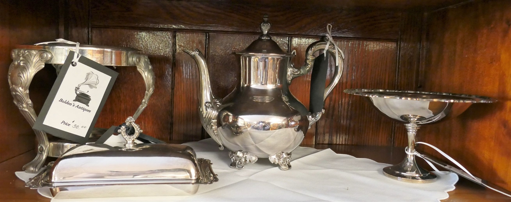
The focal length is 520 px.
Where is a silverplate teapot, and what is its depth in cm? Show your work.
Pixel: (265, 101)
Endpoints: (219, 147), (331, 38)
Apparent span = sqrt((331 - 219)^2 + (147 - 38)^2) = 156 px
Real span: about 23.5 cm
Distance = focal length * real span / apparent span = 520 * 23.5 / 156 = 78.3 cm
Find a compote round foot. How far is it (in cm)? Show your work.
Pixel: (409, 173)
Endpoints: (383, 169), (436, 177)
Apparent span = sqrt((436 - 383)^2 + (177 - 169)^2) = 54 px
Real span: about 7.8 cm
Distance = focal length * real span / apparent span = 520 * 7.8 / 54 = 75.1 cm
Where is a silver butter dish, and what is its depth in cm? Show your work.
Pixel: (125, 171)
Endpoints: (25, 184), (211, 168)
Apparent span = sqrt((211 - 25)^2 + (184 - 168)^2) = 187 px
Real span: about 23.4 cm
Distance = focal length * real span / apparent span = 520 * 23.4 / 187 = 65.1 cm
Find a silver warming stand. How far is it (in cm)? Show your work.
Pixel: (57, 58)
Endpoints: (13, 100), (140, 51)
Apparent span = sqrt((140 - 13)^2 + (100 - 51)^2) = 136 px
Real span: about 19.2 cm
Distance = focal length * real span / apparent span = 520 * 19.2 / 136 = 73.4 cm
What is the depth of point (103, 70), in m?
0.750
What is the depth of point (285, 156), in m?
0.774
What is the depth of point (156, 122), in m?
0.966
